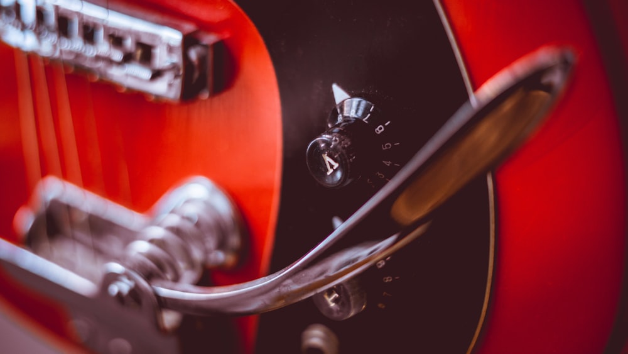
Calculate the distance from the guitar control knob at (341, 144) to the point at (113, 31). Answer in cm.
9.1 centimeters

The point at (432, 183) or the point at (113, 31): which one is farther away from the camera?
the point at (113, 31)

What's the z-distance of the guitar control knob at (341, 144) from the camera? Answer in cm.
20.6 centimeters

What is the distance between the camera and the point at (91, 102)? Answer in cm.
27.7 centimeters

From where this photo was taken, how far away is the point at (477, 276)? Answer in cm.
21.3 centimeters

